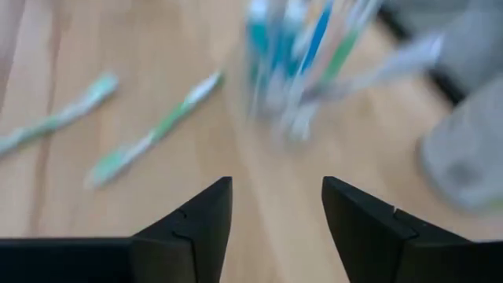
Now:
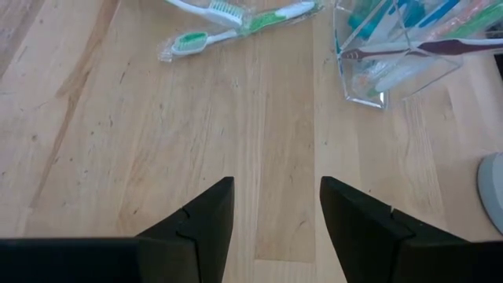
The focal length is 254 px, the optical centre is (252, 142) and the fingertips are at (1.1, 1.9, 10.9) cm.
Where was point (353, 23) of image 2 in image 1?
[254, 75]
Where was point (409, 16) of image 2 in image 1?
[289, 68]
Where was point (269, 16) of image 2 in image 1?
[175, 111]
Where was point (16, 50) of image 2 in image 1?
out of view
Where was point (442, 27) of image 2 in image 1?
[315, 70]
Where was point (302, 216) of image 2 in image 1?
[272, 270]
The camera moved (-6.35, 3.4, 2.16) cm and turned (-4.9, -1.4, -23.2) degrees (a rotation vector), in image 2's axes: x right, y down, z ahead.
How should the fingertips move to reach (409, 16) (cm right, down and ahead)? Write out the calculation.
In image 1: (289, 68)
Lens distortion: small
Without the rotation = (289, 68) rotated by (4.9, 1.4, 23.2) degrees = (328, 67)
Disparity in x = 328 - 409 = -81 px
Pixels from centre = 328 - 252 = 76 px
Depth = (focal length * move right - pixels from centre * move ahead) / disparity = (254 * (-6.35) - 76 * 2.16) / (-81) = (-1612.9 - 164.16) / (-81) = -1777.06 / (-81) = 21.9 cm
Right of the camera ~ 13.7 cm
Down from the camera ~ -11.0 cm
Offset = (right, down, depth) - fingertips = (13.7, -11.0, 21.9) - (1.1, 1.9, 10.9) = (12.6, -12.9, 11.0) cm
Is that point where the fingertips would close? no
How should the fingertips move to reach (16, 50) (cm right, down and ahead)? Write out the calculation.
In image 1: out of view, so can't triangulate
Depth by eye ~ 17.9 cm
Right of the camera ~ -16.9 cm
Down from the camera ~ -6.6 cm
Offset = (right, down, depth) - fingertips = (-16.9, -6.6, 17.9) - (1.1, 1.9, 10.9) = (-18.0, -8.5, 7.0) cm
Is that point where the fingertips would close? no
